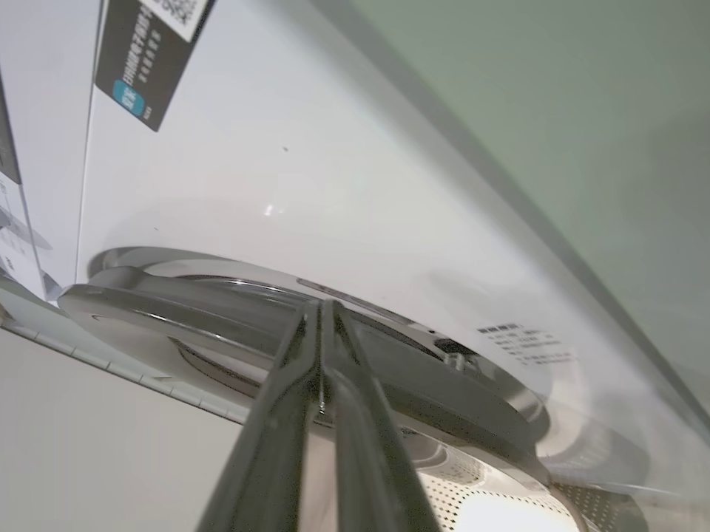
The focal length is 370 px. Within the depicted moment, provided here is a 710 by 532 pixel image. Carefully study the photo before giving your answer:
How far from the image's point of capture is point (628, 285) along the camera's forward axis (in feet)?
0.375

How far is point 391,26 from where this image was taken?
0.073 metres

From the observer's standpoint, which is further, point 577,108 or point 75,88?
point 75,88

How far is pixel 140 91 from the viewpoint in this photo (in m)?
0.107

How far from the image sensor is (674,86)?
2.64 inches

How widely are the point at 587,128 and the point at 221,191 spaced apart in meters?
0.115

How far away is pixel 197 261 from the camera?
186 mm

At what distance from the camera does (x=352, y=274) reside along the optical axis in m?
0.155

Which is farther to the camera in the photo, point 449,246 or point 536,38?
point 449,246

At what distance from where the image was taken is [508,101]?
7.8 cm

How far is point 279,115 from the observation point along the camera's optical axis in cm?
9.8

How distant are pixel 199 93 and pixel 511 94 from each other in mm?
82

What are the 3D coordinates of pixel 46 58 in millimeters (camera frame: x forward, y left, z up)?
(109, 103, 70)

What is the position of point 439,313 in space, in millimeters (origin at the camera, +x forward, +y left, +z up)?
(160, -36, -21)

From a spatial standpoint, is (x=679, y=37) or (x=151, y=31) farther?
(x=151, y=31)

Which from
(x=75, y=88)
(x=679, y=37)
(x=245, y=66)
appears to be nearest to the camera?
(x=679, y=37)

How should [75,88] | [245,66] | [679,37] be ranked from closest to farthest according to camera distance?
[679,37]
[245,66]
[75,88]

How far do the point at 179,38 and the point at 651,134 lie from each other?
0.111 meters

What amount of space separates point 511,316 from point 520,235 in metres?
0.047

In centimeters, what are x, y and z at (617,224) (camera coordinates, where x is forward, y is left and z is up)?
(9.5, -6.6, 1.0)

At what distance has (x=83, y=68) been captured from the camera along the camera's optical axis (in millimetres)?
107

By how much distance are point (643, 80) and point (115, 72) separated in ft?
0.440

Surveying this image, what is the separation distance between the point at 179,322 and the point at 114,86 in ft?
0.336
